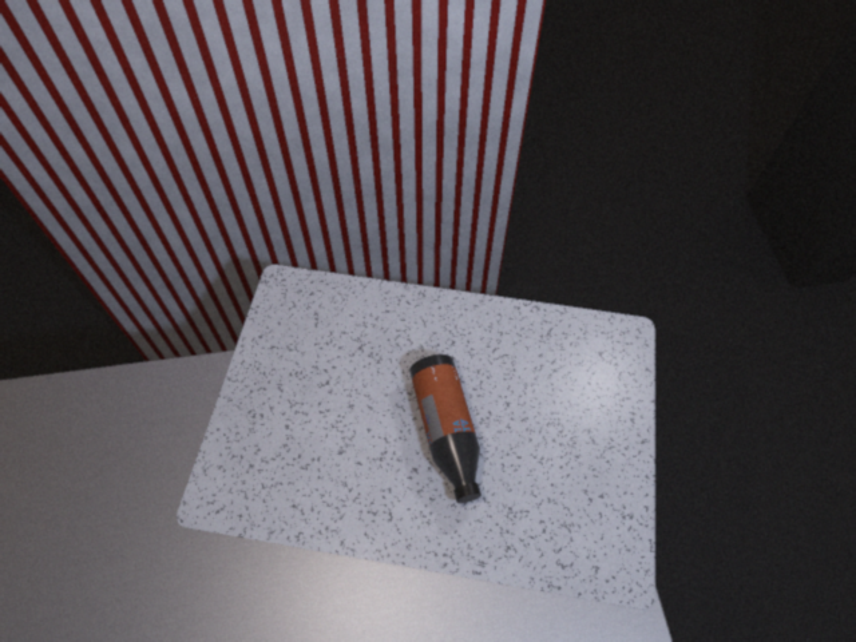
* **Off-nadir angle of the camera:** 30 deg
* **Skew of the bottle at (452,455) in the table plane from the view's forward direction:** 14 deg
